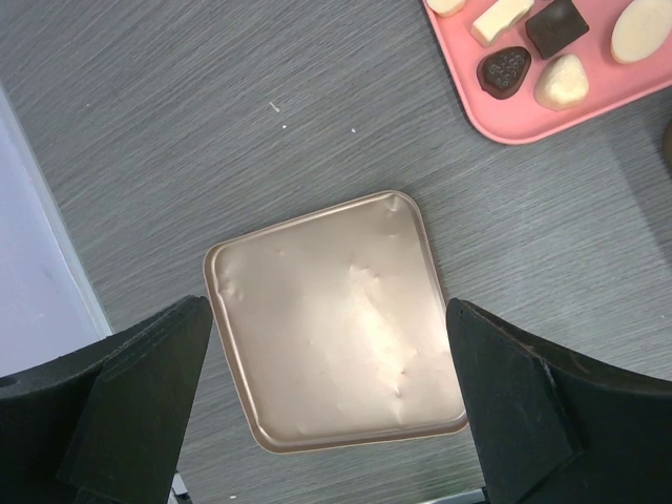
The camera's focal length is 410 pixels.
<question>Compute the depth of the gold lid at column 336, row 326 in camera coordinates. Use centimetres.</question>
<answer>About 32.7 centimetres.</answer>
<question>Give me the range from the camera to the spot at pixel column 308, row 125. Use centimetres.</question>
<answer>About 31.5 centimetres.</answer>
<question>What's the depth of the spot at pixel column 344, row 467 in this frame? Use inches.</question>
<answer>About 13.5 inches.</answer>
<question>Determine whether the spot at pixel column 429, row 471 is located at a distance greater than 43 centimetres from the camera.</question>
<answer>No.</answer>
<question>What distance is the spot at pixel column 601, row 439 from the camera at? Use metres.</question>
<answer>About 0.065 metres.</answer>
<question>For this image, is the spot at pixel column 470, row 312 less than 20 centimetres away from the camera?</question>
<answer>Yes.</answer>
